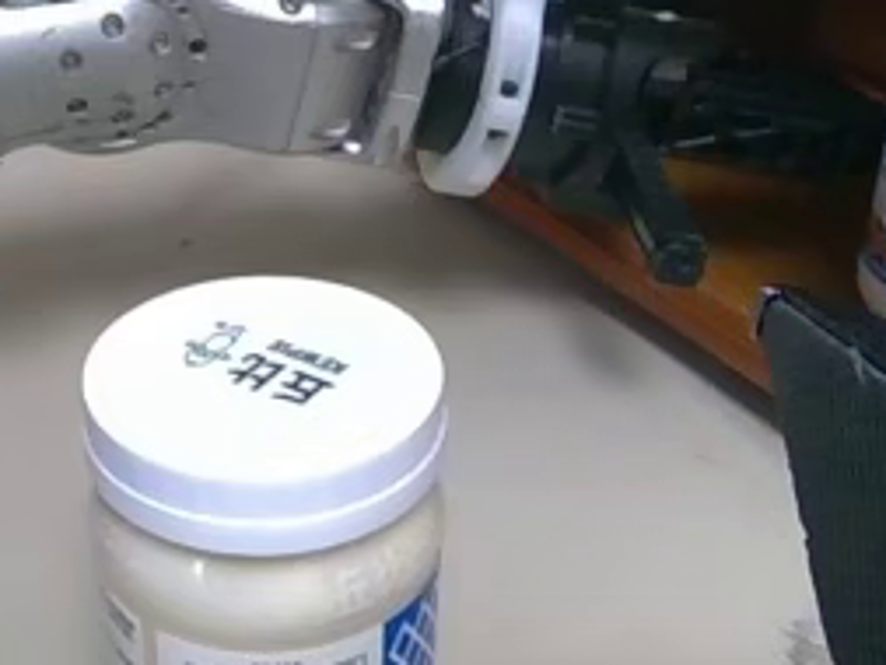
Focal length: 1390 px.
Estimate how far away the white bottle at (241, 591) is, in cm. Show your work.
Physical size: about 5.0 cm
Edge pixels: (103, 591), (435, 591)
Apparent size = 435 - 103 = 332 px
Depth = focal length * physical size / apparent size = 1390 * 5.0 / 332 = 20.9 cm
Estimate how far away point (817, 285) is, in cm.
33.2
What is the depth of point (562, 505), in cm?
30.2
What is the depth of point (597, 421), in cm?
32.6
